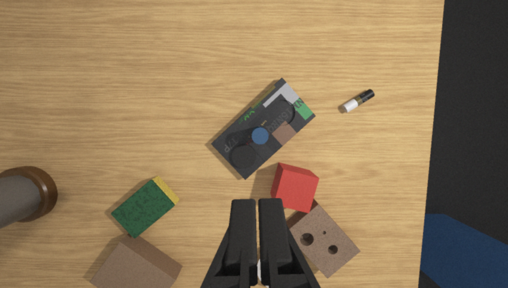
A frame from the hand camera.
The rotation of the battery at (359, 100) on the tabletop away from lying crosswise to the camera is 31 degrees.
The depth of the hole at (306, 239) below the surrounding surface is 1in.
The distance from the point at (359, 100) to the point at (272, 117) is 5in.
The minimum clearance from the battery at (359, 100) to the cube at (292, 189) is 4in.
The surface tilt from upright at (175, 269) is 0 degrees.
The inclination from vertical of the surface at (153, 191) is 90 degrees.
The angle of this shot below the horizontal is 84 degrees.
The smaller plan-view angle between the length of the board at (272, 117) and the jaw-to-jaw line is 41 degrees.
